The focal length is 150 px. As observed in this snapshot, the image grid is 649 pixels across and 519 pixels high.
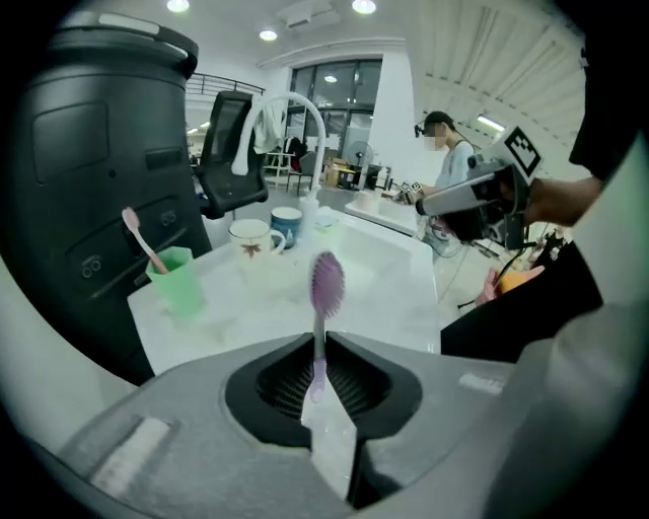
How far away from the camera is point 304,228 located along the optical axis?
1.443 feet

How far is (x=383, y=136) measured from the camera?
3.41 meters

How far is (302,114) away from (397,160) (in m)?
3.74

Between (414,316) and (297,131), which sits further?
(297,131)

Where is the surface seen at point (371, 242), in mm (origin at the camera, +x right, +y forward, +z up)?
(196, 560, 50)

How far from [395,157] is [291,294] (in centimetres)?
472.5

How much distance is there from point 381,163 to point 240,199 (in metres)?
4.31

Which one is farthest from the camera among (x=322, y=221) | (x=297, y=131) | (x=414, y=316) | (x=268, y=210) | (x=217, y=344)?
(x=297, y=131)

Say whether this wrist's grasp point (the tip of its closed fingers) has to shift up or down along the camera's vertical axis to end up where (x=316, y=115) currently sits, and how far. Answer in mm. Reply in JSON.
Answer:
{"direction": "up", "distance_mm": 378}

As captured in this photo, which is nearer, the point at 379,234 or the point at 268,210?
the point at 379,234

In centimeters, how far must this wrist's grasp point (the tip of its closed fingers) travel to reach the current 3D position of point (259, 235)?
20.5

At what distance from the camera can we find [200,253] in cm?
47.4

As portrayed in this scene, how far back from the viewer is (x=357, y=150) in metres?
4.04

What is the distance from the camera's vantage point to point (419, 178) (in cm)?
341.8

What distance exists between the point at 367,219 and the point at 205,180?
846mm

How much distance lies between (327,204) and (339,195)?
38.66 inches

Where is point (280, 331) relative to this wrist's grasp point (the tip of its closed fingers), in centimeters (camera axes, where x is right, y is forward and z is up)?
(-7.1, 11.8, -6.9)

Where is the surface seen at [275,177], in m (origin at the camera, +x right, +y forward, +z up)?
(-1.127, 3.588, 1.997)

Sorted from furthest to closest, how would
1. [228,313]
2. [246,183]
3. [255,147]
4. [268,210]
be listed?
[268,210]
[246,183]
[255,147]
[228,313]

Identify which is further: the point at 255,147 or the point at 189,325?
the point at 255,147

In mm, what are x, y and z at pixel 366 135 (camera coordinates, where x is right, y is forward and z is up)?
(1434, 3870, 3698)

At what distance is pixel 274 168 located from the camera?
11.375 ft

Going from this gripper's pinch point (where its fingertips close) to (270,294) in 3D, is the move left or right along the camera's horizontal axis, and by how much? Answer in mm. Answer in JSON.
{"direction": "left", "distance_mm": 102}

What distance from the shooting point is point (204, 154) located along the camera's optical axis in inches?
20.61

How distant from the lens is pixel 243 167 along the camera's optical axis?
24.7 centimetres

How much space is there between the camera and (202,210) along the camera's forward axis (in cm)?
68.7

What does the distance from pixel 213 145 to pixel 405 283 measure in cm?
92.2
